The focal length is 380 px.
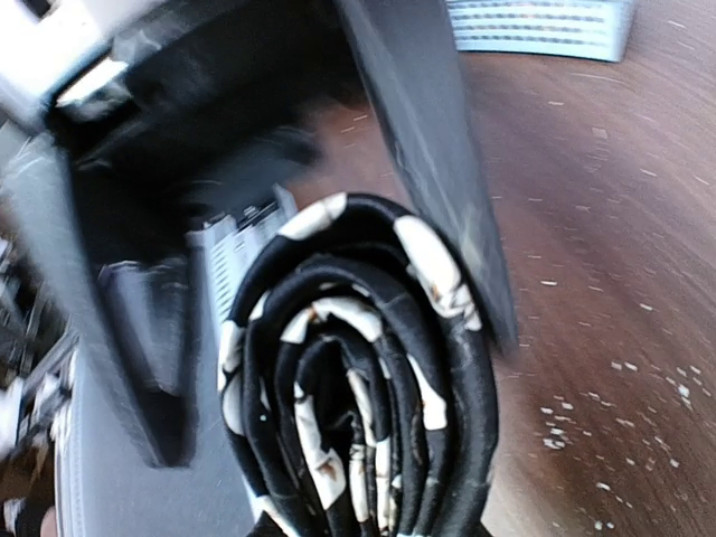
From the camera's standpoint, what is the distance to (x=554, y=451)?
19.1cm

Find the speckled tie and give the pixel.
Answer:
(358,382)

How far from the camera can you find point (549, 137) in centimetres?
30.4

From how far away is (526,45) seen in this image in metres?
0.359

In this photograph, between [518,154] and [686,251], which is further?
[518,154]

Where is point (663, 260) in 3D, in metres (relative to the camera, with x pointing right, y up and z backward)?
(0.209, 0.004, -0.207)

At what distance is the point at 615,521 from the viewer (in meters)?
0.150

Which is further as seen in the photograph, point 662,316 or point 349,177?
point 349,177

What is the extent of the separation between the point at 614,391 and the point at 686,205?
15.3 cm

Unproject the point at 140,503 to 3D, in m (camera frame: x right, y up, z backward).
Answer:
(-0.246, -0.263, -0.313)

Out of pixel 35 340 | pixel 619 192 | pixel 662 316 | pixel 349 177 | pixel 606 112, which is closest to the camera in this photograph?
pixel 662 316

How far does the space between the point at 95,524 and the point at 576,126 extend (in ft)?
2.349

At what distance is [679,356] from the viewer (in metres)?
0.176

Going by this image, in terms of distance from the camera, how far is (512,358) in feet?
0.766

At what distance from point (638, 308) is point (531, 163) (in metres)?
0.154

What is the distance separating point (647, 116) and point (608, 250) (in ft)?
0.500

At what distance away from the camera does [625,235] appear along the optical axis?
0.755ft

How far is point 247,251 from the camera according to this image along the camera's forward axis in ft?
1.343
